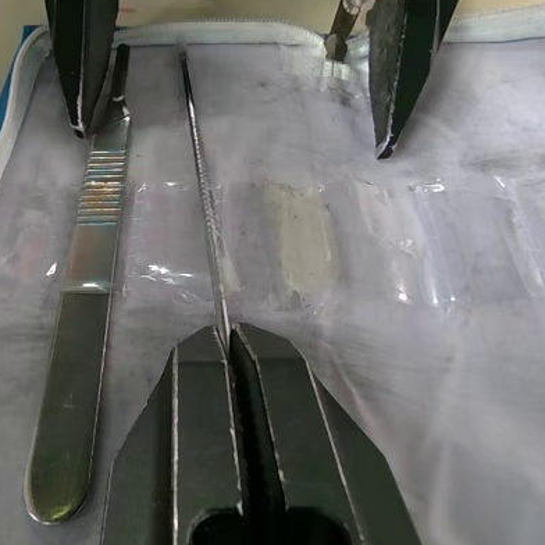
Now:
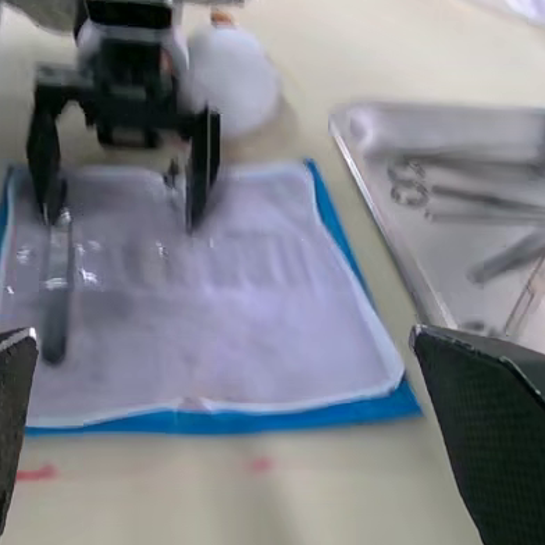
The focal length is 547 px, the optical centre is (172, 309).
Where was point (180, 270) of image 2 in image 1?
[368, 249]
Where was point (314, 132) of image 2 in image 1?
out of view
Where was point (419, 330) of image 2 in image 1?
on the gripper
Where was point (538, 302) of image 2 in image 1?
out of view
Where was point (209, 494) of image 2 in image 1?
out of view
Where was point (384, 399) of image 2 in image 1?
out of view
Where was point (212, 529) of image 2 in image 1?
out of view
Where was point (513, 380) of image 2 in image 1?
on the gripper
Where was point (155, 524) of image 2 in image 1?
out of view
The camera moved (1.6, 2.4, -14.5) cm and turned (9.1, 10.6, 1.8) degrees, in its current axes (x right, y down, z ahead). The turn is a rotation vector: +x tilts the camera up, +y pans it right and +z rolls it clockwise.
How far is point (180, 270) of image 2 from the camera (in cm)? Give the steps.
Match in image 1: (368, 249)
Lens distortion: small
With the camera's turn undone = (368, 249) rotated by (-9.1, -10.6, -1.8) degrees = (258, 333)
Shift in x = 258 − 180 = 78 px
Pixels from centre = 258 − 172 = 86 px
Depth = (focal length × move right − pixels from centre × move ahead) / shift = (547 × 1.6 − 86 × (-14.5)) / 78 = (875.2 − (-1247)) / 78 = 2122.2 / 78 = 27.2 cm
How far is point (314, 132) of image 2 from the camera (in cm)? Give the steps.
Match in image 1: out of view, so can't triangulate
Depth ≈ 35.7 cm
